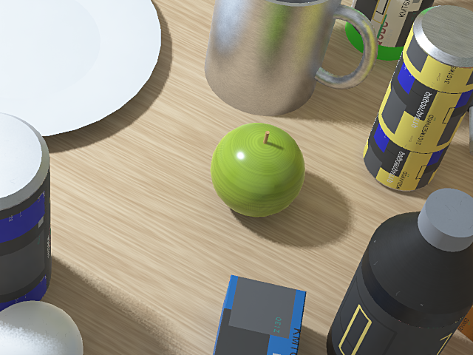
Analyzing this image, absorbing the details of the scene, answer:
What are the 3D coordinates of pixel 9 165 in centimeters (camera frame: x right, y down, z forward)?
(-11.7, -0.6, 50.3)

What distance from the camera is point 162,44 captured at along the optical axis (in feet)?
2.431

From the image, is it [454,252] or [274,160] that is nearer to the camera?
[454,252]

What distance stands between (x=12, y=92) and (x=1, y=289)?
0.184m

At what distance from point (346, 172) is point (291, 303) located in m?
0.146

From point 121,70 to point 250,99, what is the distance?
0.095 m

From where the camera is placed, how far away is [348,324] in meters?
0.560

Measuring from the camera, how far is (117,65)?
2.319 ft

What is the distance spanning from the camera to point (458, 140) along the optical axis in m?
0.725

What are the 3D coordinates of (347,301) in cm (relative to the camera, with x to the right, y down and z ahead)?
(6.4, 7.1, 55.9)

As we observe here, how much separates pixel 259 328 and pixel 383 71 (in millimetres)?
277

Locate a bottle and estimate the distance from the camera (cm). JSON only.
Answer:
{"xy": [410, 282], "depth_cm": 50.2}

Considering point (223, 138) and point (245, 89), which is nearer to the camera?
point (223, 138)

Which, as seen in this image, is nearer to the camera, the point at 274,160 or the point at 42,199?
the point at 42,199

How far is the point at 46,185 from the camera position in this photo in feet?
1.685

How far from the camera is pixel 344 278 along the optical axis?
2.090ft

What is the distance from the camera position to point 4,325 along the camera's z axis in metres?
0.524

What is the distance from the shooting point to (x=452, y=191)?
49.6cm
